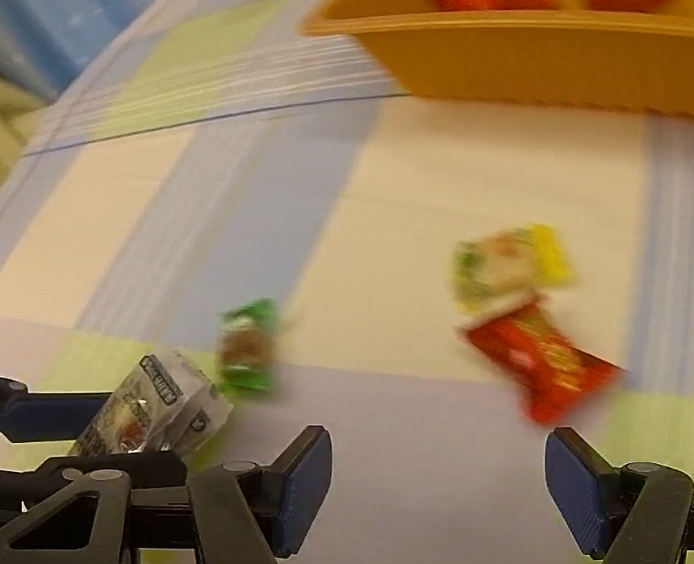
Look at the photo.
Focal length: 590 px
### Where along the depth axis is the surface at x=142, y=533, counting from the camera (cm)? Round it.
9

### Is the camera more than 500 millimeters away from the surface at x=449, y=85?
no

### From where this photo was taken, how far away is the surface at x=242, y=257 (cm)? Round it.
31

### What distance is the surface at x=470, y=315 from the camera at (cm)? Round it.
23

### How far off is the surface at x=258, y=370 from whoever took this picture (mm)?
245

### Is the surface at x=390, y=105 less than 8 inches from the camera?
no

